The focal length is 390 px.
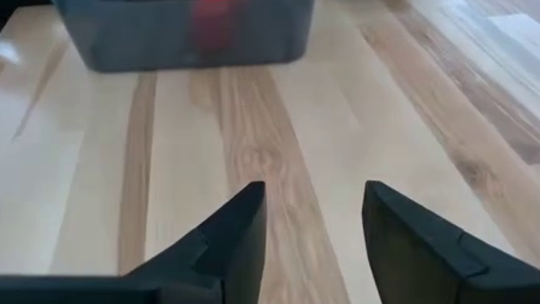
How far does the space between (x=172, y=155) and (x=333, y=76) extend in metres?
0.14

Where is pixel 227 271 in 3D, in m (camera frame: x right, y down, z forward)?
(-0.007, 0.018, 0.061)

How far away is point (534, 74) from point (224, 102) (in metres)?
0.24

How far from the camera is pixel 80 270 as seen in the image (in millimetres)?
185

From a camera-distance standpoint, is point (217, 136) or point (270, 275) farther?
point (217, 136)

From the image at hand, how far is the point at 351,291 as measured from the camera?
17.7cm

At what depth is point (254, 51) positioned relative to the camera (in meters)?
0.30

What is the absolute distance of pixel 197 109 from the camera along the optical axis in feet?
0.88

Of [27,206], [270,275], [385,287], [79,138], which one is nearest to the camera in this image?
[385,287]

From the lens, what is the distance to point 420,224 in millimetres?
78

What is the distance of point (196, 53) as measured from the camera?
0.971ft

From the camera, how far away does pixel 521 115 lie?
0.26m

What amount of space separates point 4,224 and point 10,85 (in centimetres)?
13.6

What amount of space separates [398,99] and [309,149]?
8.4 cm

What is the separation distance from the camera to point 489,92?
0.28m

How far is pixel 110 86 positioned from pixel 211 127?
9.2cm

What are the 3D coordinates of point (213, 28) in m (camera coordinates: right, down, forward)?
(-0.041, -0.089, 0.281)

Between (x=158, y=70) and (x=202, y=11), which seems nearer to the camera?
(x=202, y=11)

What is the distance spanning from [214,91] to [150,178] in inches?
3.46

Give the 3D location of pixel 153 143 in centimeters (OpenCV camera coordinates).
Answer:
(-7.2, -0.6, 24.6)

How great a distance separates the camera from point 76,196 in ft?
0.71

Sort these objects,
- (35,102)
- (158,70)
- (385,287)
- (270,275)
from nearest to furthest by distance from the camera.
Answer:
(385,287), (270,275), (35,102), (158,70)
